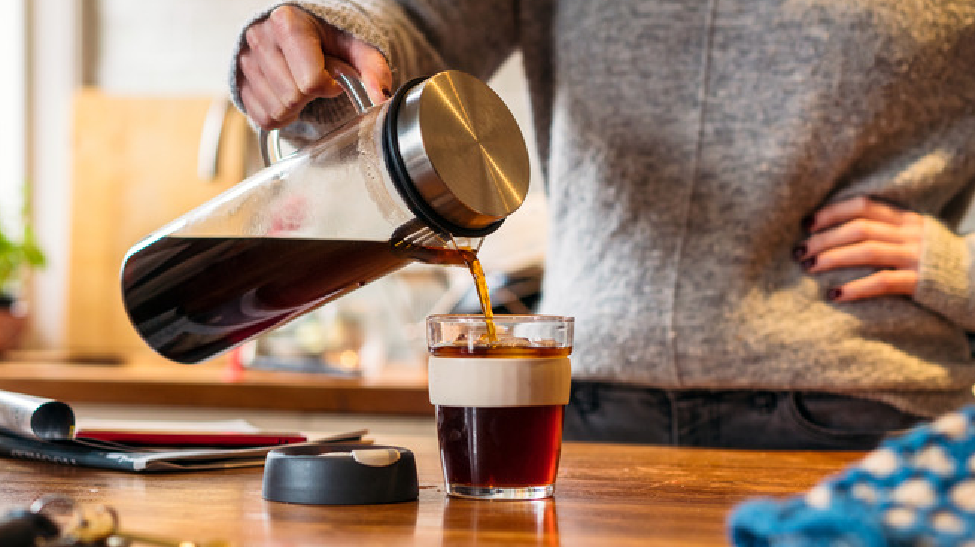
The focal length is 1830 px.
How wide is the drinking glass, for grasping purposes? Give it in cm. Just the number.
Answer:
8.1
Roughly how far is the drinking glass at (500, 403) from the metal carafe lid at (458, 152) in the actual scene? Give it in cm. Just the number.
Answer:
14.9
Check whether the width of the glass carafe at (330, 218) is under 7 cm. True or false?
Answer:
False.
how wide is the metal carafe lid at (458, 152), more than 8 cm? True or false?
Answer:
True.
So how long's the black plastic lid at (340, 474)? Give it in cm. Just the number.
Answer:
9.0
